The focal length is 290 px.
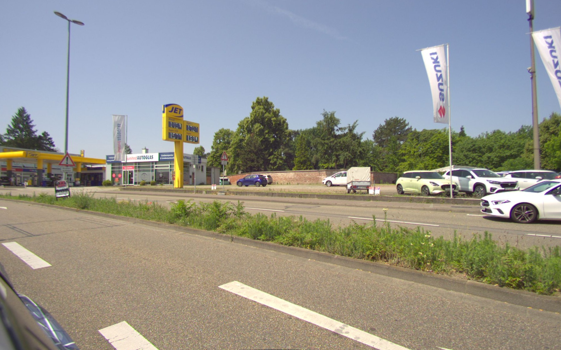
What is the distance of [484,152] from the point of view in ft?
202

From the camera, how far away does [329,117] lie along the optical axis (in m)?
42.3

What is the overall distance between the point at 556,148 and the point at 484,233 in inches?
1418

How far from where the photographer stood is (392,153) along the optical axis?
7179cm

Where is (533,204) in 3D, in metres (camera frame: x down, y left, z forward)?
(0.90, -7.98, 9.05)

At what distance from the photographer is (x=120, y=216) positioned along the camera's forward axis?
10896 millimetres

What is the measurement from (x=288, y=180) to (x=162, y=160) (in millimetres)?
19087

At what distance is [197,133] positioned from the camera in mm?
30193

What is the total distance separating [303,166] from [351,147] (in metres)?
16.1

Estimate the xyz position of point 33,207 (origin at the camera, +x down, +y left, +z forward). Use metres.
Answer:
(1.80, 13.54, 16.26)

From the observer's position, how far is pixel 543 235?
7.18 m

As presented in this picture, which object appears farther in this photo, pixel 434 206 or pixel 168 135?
pixel 168 135

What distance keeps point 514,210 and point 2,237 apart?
593 inches

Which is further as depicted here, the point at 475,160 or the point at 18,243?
the point at 475,160

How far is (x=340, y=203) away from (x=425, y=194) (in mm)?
4741

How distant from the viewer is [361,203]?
610 inches

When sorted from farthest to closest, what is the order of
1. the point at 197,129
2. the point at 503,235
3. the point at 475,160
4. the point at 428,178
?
the point at 475,160, the point at 197,129, the point at 428,178, the point at 503,235

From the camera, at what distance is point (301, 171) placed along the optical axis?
56.1 metres

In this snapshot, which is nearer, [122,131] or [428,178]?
[428,178]

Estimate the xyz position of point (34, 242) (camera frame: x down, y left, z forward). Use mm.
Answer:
(1576, 5729, 6926)

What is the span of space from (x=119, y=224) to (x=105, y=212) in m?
2.63

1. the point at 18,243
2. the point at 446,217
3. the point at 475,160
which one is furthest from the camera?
the point at 475,160

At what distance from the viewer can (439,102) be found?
14.6 m
